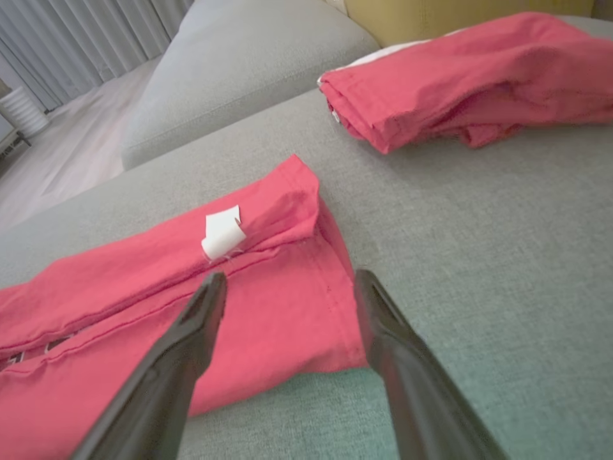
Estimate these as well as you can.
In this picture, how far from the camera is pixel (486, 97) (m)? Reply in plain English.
By my estimate, pixel (486, 97) is 0.195 m from the camera.

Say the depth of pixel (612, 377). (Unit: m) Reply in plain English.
Seen from the camera, pixel (612, 377) lies at a depth of 0.120 m.

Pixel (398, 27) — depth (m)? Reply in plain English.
Looking through the camera, pixel (398, 27) is about 0.547 m away.

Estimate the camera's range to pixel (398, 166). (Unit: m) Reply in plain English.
By my estimate, pixel (398, 166) is 0.227 m from the camera.

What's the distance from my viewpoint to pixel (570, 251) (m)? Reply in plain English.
The distance between the camera and pixel (570, 251) comes out to 0.157 m.

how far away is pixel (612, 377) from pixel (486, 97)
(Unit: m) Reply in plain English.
The distance separating pixel (486, 97) and pixel (612, 377) is roughly 0.154 m.

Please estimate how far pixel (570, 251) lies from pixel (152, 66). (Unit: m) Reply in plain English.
The distance separating pixel (570, 251) and pixel (152, 66) is roughly 3.601 m.

